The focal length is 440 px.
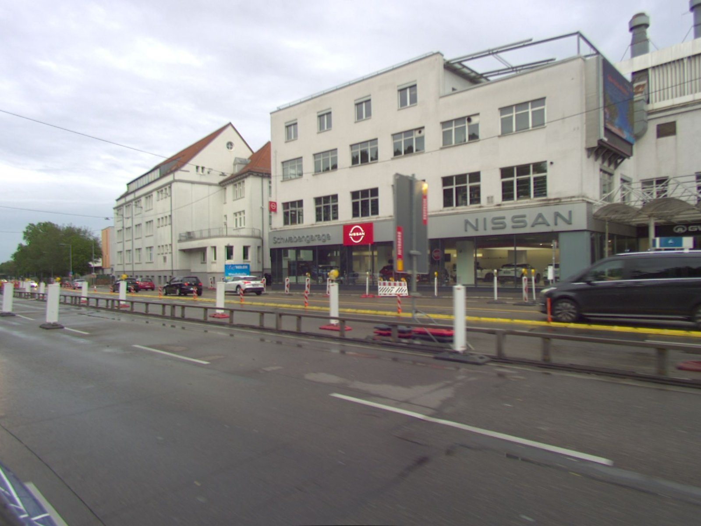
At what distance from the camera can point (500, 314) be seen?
1528 cm

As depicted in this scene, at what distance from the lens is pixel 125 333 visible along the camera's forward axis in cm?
1145

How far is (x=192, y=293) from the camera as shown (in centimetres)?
3065

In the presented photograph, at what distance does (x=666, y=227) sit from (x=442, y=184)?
53.2ft

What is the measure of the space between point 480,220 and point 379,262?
502 inches

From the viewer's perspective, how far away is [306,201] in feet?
130

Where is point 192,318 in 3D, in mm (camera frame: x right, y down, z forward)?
(-5702, 1951, 15759)

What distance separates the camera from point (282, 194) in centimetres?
4162

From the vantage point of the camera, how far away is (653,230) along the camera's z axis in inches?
1023

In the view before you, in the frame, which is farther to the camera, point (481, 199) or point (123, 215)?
point (123, 215)

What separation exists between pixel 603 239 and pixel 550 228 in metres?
3.91

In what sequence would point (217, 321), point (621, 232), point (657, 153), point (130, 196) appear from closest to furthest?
point (217, 321)
point (621, 232)
point (657, 153)
point (130, 196)

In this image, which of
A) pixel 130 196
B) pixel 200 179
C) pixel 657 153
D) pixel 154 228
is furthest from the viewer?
pixel 130 196

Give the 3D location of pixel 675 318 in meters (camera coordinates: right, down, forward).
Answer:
(7.95, 1.31, 10.69)

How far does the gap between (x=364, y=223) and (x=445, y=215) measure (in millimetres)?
7325

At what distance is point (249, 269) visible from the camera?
49846 millimetres

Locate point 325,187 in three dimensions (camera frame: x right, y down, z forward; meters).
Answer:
(-2.15, -6.35, 38.06)

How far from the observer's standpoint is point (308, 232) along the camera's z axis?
128 ft

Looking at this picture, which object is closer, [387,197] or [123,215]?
[387,197]

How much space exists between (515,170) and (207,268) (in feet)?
115

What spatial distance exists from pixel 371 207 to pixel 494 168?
1337 cm

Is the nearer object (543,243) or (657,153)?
(543,243)

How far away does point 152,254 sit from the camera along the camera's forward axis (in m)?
63.9
